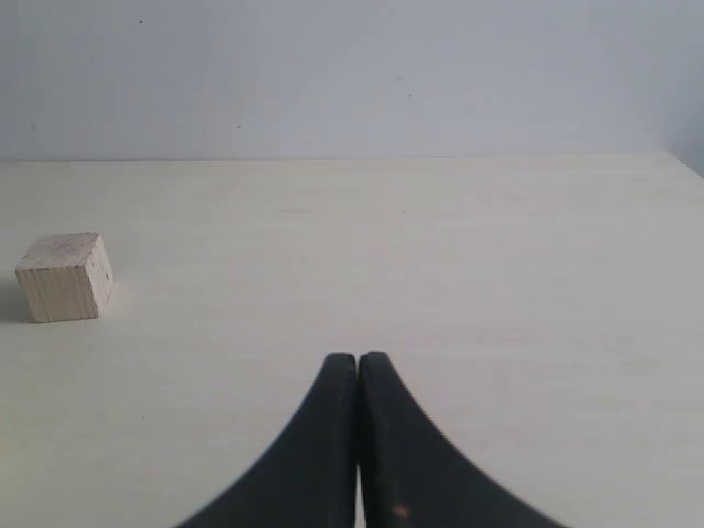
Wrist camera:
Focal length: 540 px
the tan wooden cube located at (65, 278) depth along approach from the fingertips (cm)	27.0
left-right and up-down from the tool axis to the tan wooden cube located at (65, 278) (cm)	left 20.9, down 9.2
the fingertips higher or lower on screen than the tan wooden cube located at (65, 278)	lower
